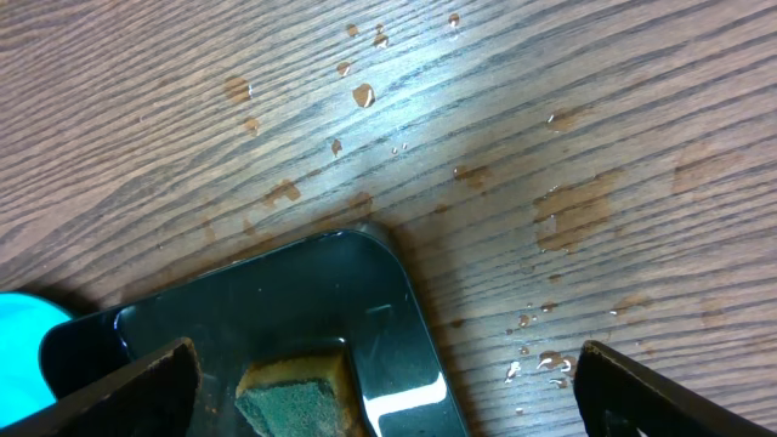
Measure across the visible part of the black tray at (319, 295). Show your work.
True size ≈ 18.7 cm
Opposite edges: (51, 330), (426, 330)
Size in the image = 426 - 51 = 375 px
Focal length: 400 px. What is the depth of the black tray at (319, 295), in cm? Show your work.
Distance = focal length * true size / size in the image = 400 * 18.7 / 375 = 19.9 cm
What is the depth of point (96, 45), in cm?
19.3
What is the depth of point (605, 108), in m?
0.17
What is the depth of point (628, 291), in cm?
18.3
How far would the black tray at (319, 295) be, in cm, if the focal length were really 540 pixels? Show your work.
Distance = focal length * true size / size in the image = 540 * 18.7 / 375 = 26.9 cm
